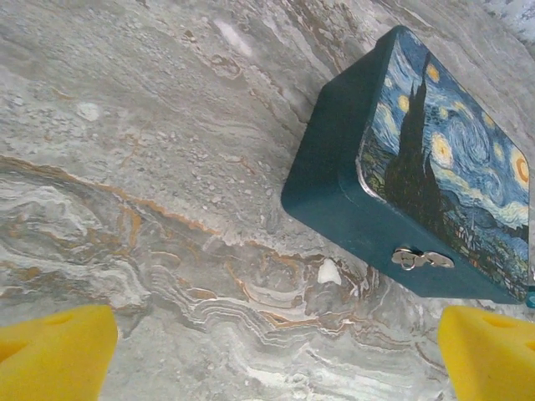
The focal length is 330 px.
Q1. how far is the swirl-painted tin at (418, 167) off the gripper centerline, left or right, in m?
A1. right by 0.082

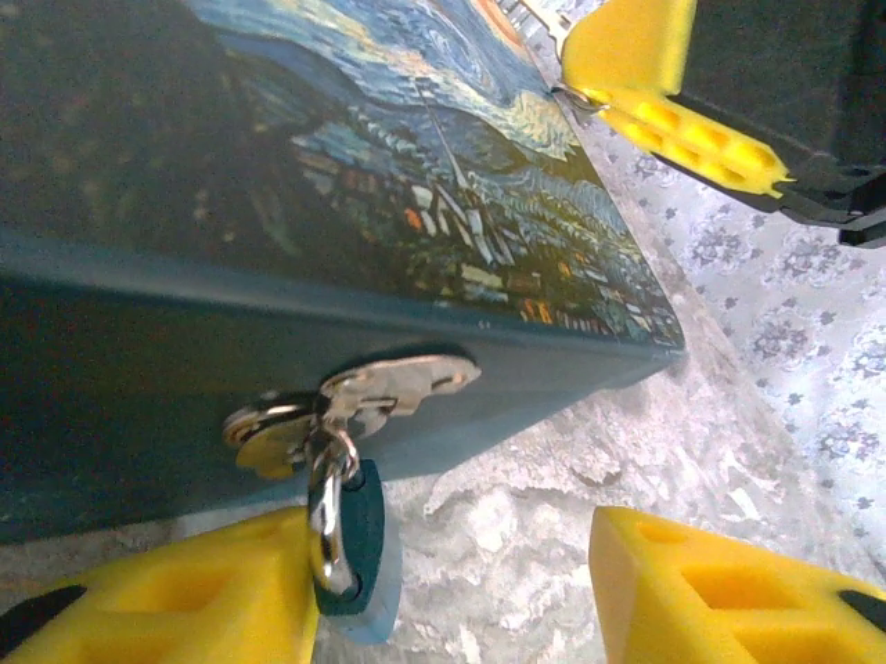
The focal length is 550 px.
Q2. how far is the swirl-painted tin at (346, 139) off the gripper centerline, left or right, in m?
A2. left by 0.016

